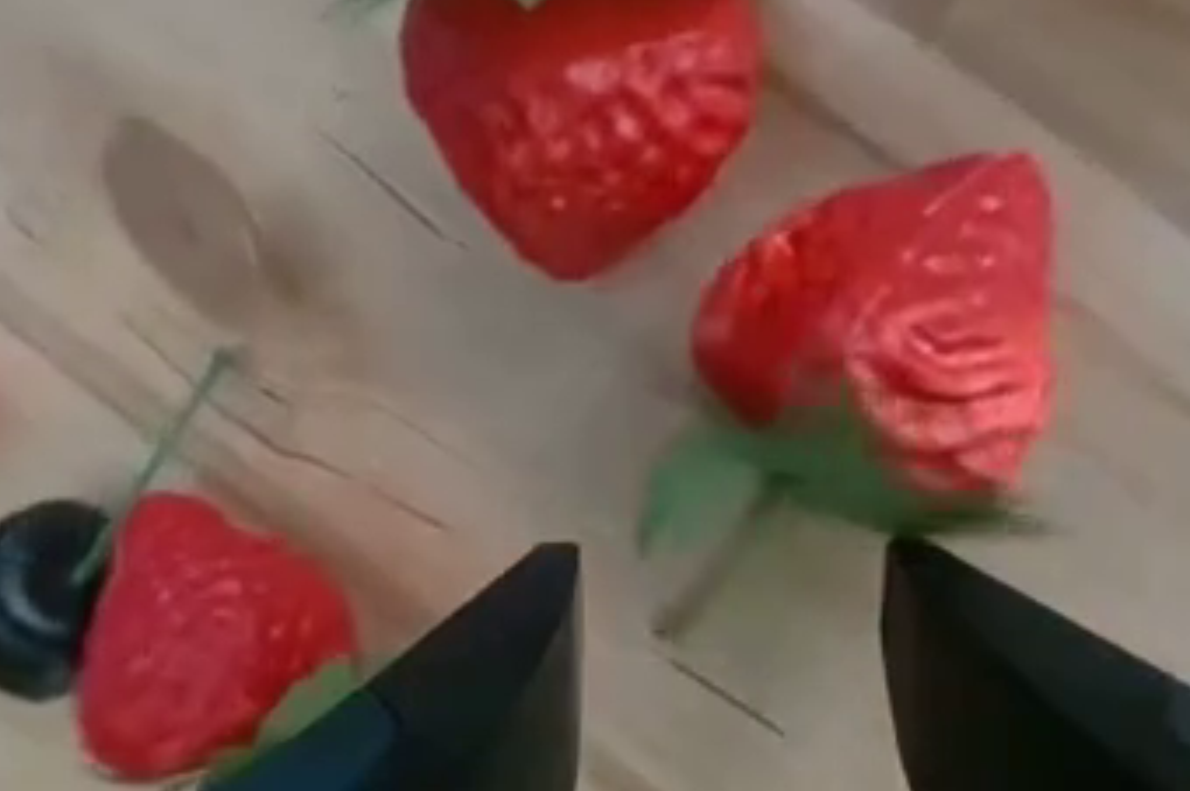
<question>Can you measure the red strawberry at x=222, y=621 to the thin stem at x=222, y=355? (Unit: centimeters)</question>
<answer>Around 3.4cm.</answer>
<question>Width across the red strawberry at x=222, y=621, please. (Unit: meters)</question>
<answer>Around 0.025m.</answer>
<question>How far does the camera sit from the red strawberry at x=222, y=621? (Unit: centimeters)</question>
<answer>Around 12.7cm.</answer>
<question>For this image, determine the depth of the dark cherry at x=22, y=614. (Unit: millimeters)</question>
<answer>Around 139mm.</answer>
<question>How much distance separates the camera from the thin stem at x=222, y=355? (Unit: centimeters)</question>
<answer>Around 14.2cm.</answer>
